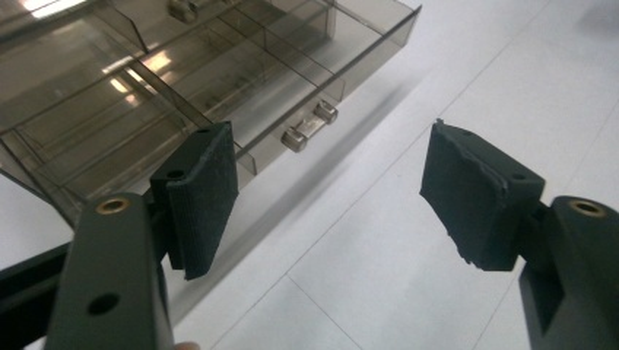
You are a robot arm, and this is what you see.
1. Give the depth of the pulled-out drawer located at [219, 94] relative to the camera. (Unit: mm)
209
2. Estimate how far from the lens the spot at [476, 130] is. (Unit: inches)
8.9
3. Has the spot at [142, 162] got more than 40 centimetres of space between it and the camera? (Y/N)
N
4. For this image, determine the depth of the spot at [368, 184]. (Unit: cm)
20.0
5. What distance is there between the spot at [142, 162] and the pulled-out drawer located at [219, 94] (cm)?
6.5
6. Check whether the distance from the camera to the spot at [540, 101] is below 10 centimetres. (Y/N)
N
